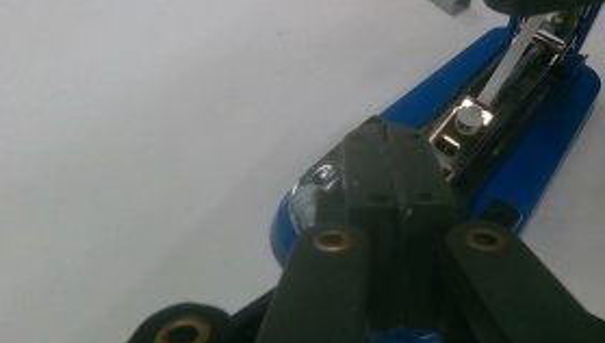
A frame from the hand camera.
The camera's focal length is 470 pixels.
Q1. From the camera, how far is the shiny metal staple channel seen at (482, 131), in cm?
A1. 12.8

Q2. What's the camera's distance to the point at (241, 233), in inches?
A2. 5.5

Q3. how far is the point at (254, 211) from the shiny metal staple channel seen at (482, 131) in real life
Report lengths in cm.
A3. 7.0

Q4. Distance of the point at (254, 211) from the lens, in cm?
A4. 14.3

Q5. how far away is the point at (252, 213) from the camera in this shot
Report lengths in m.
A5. 0.142

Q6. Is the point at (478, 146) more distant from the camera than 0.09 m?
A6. yes

